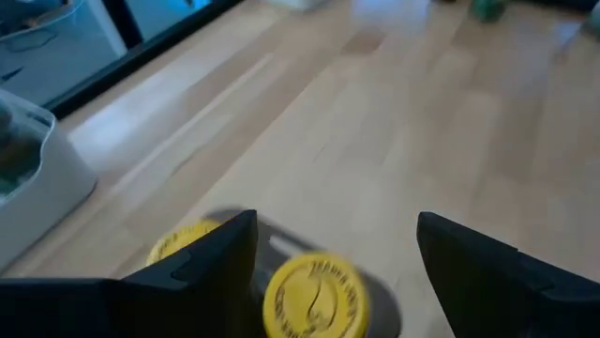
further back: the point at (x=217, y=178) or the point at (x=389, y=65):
The point at (x=389, y=65).
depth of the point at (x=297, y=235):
0.291 metres.
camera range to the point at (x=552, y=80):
0.440 metres.
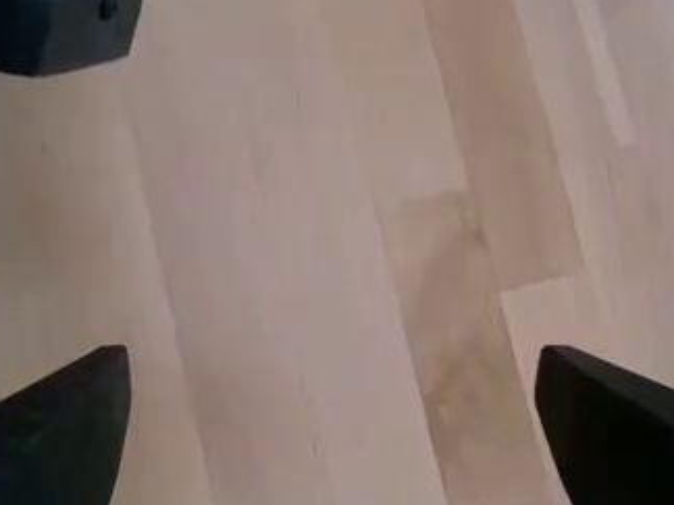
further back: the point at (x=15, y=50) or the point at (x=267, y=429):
The point at (x=267, y=429).
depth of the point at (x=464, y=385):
0.293 metres.
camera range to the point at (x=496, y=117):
0.318 metres.
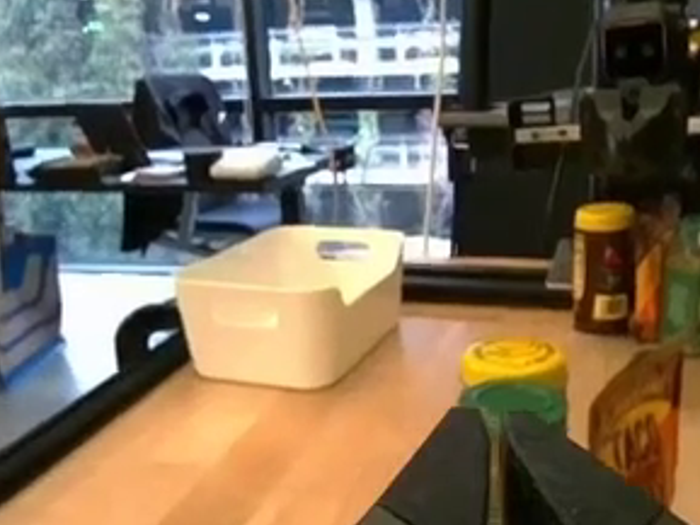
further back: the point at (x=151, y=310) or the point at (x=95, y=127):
The point at (x=95, y=127).
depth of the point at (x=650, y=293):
0.635 metres.
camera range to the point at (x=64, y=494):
0.467 metres.
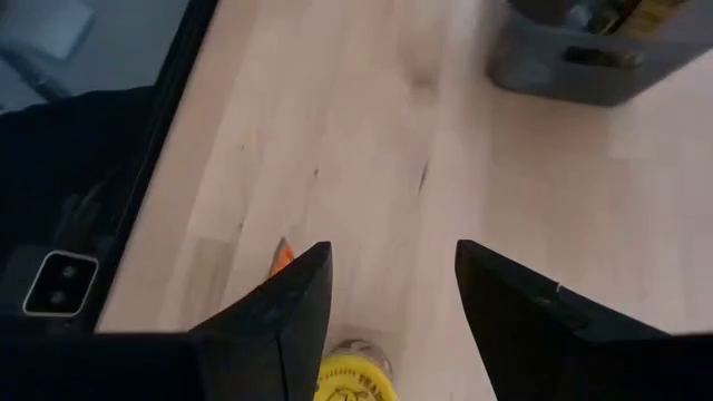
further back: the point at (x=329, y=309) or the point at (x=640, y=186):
The point at (x=640, y=186).
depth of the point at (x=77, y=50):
0.340 metres.
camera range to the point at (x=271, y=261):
0.274 metres.
